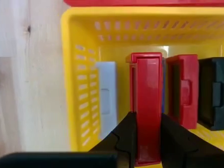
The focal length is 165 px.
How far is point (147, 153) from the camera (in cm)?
9.0
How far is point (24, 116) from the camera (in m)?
0.16
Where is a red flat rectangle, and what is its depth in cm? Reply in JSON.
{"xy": [146, 90], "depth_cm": 8.6}
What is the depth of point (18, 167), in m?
0.04
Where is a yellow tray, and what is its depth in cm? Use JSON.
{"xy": [78, 75], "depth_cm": 11.3}
